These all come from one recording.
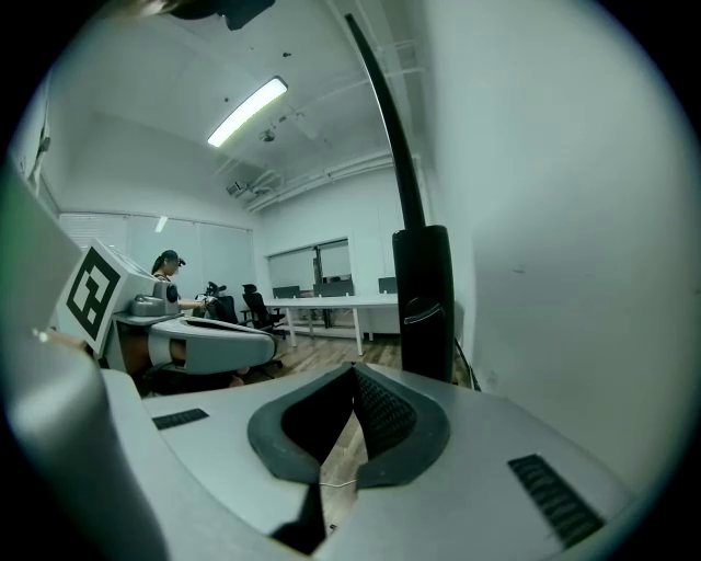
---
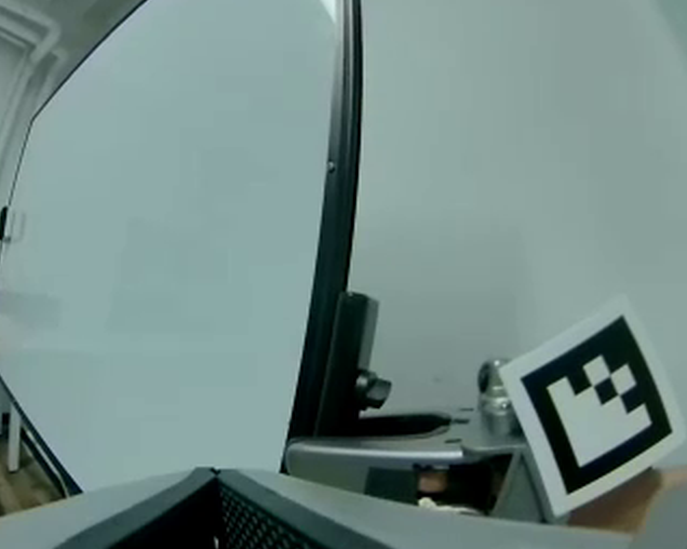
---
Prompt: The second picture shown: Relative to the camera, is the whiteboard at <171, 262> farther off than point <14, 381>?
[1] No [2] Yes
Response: 1

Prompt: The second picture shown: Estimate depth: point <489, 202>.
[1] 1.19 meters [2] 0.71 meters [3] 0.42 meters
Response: 2

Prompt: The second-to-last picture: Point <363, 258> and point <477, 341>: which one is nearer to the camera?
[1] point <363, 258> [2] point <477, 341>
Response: 2

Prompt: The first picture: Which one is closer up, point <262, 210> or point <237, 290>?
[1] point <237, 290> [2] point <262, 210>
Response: 1

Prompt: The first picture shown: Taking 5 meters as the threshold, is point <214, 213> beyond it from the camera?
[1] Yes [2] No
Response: 2

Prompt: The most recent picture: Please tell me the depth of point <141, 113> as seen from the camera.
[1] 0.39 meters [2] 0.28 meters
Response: 1

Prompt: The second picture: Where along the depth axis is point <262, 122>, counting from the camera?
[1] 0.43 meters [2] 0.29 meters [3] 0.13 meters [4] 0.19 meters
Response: 2

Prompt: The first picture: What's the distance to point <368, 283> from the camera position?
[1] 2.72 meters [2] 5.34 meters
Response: 1

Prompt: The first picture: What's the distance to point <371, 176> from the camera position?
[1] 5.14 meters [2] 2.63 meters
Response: 2

